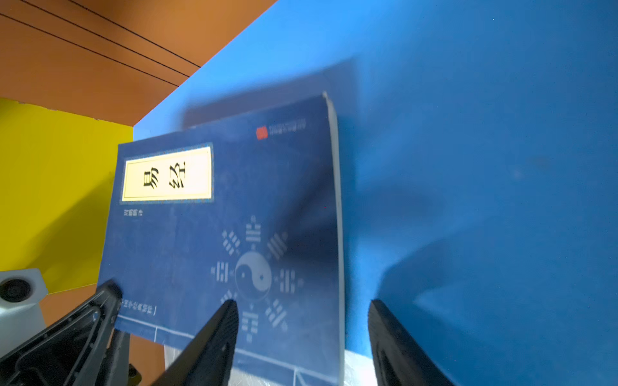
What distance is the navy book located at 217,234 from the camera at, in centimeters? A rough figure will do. I'd say 13 cm.
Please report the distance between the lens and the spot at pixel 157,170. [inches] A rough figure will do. About 6 in from the camera.
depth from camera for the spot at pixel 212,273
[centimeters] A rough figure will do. Maybe 12 cm.
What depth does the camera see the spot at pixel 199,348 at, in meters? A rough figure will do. The depth is 0.07 m.
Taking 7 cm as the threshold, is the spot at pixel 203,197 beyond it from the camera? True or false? true
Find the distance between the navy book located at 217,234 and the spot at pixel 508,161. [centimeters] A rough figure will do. Around 13 cm.
